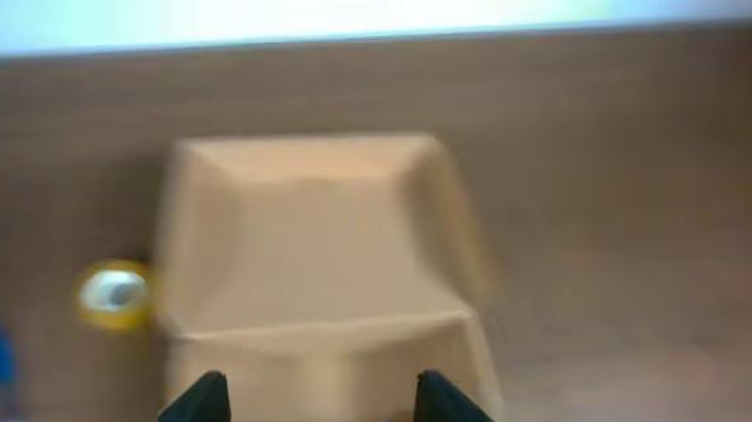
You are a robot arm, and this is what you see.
Input: What lateral offset do the fingertips have to make up to be aligned with the yellow tape roll @ (113, 297)? No need to be exact. Say it as you would aloud.
Output: left eighteen centimetres
Input: How much does the wrist need to advance for the fingertips to be even with the yellow tape roll @ (113, 297)? No need to be exact. Say it as you would aloud.
Output: twenty-three centimetres
